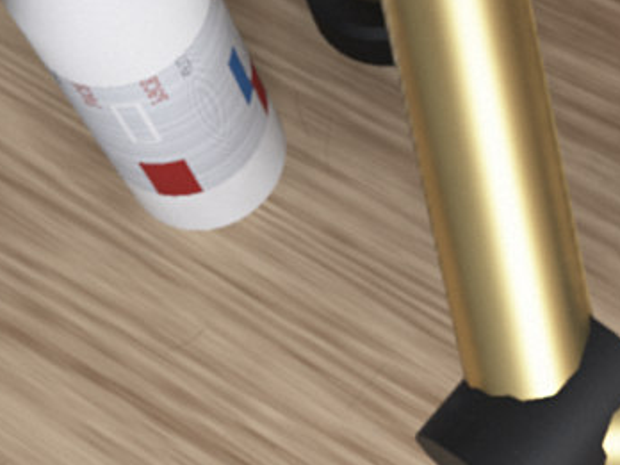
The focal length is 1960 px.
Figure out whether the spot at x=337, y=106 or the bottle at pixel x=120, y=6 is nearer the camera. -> The bottle at pixel x=120, y=6
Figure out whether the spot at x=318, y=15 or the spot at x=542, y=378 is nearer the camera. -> The spot at x=542, y=378
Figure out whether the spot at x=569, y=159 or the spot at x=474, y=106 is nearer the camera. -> The spot at x=474, y=106
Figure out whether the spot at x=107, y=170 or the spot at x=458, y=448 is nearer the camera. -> The spot at x=458, y=448
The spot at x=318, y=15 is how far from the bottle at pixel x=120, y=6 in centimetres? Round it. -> 19 cm
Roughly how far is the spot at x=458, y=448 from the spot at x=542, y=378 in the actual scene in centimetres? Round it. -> 4 cm
